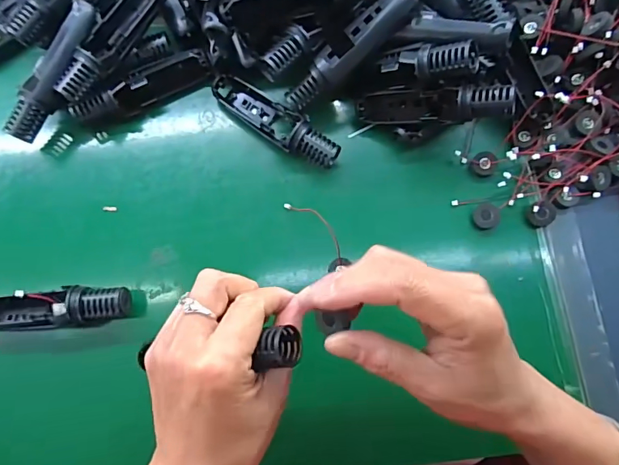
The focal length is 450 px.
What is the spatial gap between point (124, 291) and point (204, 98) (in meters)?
0.18

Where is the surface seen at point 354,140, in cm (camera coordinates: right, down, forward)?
(4.0, -8.1, 39.3)

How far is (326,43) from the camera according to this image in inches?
13.93

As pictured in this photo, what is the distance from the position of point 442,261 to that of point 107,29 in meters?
0.34

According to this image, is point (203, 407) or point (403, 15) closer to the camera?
point (203, 407)

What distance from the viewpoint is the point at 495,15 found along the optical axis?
1.146ft

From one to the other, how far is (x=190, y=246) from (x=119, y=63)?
0.16m

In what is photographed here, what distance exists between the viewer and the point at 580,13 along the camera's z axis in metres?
0.36

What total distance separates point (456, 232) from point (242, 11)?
0.811 ft

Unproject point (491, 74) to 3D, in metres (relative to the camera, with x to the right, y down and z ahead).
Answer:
(0.147, -0.128, 0.359)

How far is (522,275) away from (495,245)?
3.2 cm

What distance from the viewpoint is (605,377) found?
0.35 meters

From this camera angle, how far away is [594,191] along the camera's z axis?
0.37 metres

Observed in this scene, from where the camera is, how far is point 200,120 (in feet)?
1.29

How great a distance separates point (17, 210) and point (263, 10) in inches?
10.42

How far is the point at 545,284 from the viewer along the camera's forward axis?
366 millimetres

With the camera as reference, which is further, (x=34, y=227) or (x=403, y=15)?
(x=34, y=227)

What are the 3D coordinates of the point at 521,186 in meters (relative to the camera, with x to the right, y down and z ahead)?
(0.181, -0.039, 0.381)

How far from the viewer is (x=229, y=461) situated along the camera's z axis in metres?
0.24

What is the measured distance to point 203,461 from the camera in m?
0.23

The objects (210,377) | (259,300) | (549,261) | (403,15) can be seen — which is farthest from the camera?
(549,261)

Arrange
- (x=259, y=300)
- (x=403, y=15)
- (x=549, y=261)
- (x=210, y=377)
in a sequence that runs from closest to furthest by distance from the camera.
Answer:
(x=210, y=377), (x=259, y=300), (x=403, y=15), (x=549, y=261)

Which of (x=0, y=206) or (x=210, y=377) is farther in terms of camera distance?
(x=0, y=206)
